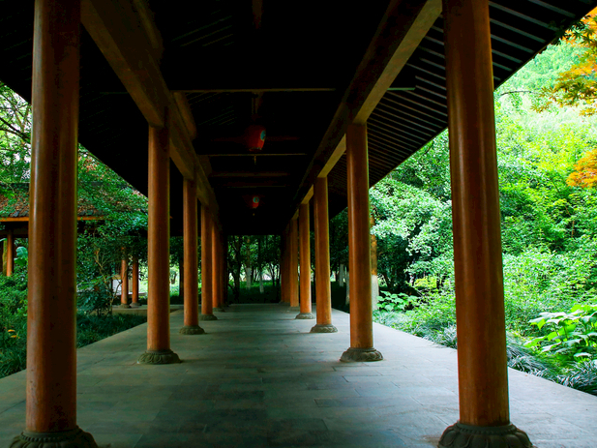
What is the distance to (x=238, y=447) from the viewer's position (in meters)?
3.24

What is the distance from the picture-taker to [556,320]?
8999 mm

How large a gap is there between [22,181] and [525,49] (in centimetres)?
1388

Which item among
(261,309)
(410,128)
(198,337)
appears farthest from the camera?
(261,309)

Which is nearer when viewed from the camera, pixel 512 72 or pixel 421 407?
pixel 421 407

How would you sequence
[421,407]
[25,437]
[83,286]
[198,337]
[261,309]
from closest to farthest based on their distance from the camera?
[25,437]
[421,407]
[198,337]
[83,286]
[261,309]

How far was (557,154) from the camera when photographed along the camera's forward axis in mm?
18737

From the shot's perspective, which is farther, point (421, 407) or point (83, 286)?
point (83, 286)

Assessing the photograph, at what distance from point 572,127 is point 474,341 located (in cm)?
1861

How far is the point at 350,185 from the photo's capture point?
22.6 ft

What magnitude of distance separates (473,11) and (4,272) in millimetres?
19654

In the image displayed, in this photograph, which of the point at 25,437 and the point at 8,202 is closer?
the point at 25,437

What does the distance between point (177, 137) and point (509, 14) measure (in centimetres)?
468

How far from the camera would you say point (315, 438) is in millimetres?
3465

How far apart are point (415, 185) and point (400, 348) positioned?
13.4 meters

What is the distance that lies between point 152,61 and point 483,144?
10.8ft

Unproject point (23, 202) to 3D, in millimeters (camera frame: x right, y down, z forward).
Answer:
(-9225, -715, 17891)

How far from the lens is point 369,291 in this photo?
6.82 m

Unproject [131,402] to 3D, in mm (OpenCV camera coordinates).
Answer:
(-1371, 1454, 4443)

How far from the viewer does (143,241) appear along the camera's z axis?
58.7 ft

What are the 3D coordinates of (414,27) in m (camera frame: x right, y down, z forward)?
(0.88, -1.51, 4.34)

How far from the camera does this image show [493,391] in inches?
128

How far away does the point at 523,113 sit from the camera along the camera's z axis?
2284cm
